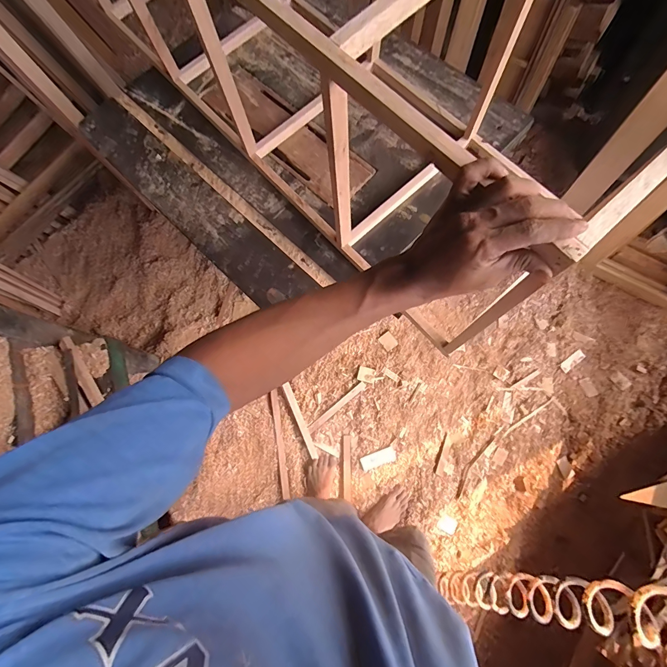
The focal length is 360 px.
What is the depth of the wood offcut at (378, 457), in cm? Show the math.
Edge pixels: (360, 465), (396, 452)
Real size: about 13.6 cm
Size in pixels = sqrt((396 - 360)^2 + (465 - 452)^2) = 38 px
Depth = focal length * real size / size in pixels = 360 * 13.6 / 38 = 128.8 cm
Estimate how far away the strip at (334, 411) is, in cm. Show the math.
Edge pixels: (309, 431), (364, 383)
Real size: about 27.5 cm
Size in pixels = sqrt((364 - 309)^2 + (431 - 383)^2) = 73 px
Depth = focal length * real size / size in pixels = 360 * 27.5 / 73 = 135.6 cm
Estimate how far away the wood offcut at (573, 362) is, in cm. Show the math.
Edge pixels: (561, 370), (583, 352)
Real size: about 10.9 cm
Size in pixels = sqrt((583 - 561)^2 + (370 - 352)^2) = 28 px
Depth = focal length * real size / size in pixels = 360 * 10.9 / 28 = 140.1 cm
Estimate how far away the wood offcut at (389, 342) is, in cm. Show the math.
Edge pixels: (382, 334), (394, 348)
Real size: about 7.2 cm
Size in pixels = sqrt((394 - 382)^2 + (348 - 334)^2) = 18 px
Depth = focal length * real size / size in pixels = 360 * 7.2 / 18 = 144.0 cm
